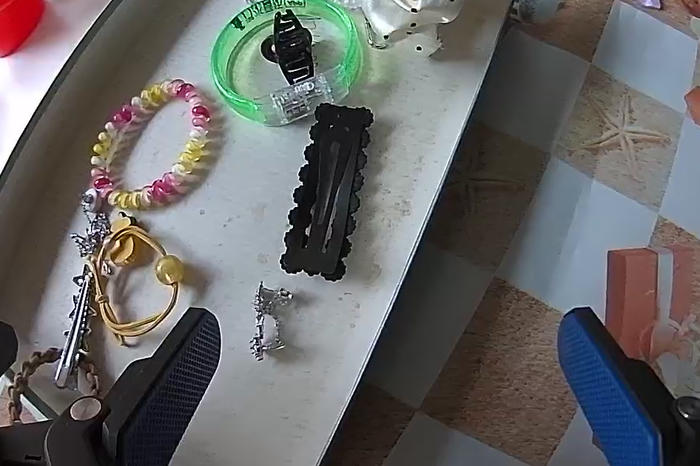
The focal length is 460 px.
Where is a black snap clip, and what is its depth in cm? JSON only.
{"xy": [325, 204], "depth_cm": 19.7}
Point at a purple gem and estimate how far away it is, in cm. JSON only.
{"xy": [651, 1], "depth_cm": 24.7}
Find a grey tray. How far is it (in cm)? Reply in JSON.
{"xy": [411, 160], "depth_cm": 21.1}
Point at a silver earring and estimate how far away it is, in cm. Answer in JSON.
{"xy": [268, 322], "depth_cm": 18.6}
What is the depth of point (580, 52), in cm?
23.4
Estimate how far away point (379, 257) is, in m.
0.197
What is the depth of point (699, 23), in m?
0.241
